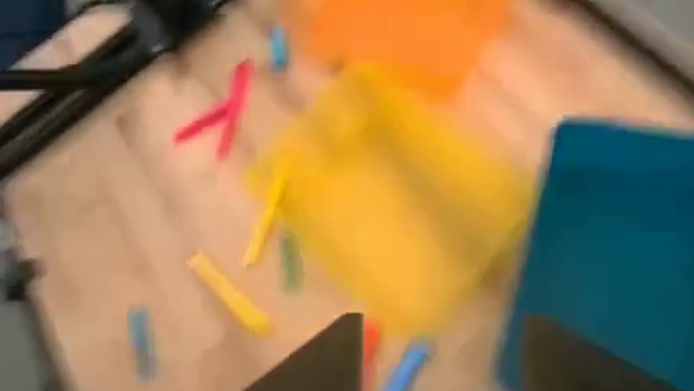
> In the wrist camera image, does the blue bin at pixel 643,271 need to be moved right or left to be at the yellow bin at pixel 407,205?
left
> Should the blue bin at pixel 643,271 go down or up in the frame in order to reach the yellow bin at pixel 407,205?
up
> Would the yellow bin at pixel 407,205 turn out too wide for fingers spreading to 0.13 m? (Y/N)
Y
